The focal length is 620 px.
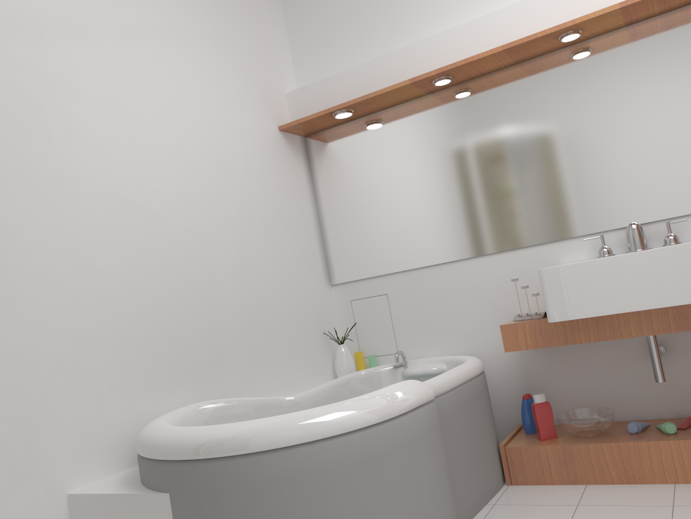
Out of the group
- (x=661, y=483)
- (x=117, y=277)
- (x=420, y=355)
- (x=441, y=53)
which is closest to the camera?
(x=117, y=277)

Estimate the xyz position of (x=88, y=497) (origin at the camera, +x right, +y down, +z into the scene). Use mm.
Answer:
(-795, 736, 1925)

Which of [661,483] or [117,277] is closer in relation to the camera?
[117,277]

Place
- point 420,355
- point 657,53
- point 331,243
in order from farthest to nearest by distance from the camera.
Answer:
point 331,243 > point 420,355 > point 657,53

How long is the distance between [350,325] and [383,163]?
3.06 ft

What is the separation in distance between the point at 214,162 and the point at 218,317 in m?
0.73

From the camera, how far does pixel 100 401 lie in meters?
2.14

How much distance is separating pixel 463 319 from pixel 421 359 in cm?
30

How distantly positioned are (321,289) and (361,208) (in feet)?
1.66

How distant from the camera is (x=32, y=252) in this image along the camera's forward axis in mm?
2027

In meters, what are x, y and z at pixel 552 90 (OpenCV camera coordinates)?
(0.99, -0.81, 2.98)

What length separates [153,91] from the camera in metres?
2.65

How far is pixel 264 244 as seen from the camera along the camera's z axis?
3.13 m

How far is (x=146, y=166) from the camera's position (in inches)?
99.8

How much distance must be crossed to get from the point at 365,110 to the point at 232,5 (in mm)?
889

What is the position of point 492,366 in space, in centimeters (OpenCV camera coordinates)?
(75, 54, 317)

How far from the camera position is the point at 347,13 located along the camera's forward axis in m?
3.52

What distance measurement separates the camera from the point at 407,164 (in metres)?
3.35

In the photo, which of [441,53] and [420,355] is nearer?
[441,53]

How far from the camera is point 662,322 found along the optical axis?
96.9 inches

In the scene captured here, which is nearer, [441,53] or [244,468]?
[244,468]

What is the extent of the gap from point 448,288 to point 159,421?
1.73 meters

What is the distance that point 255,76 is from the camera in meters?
3.35
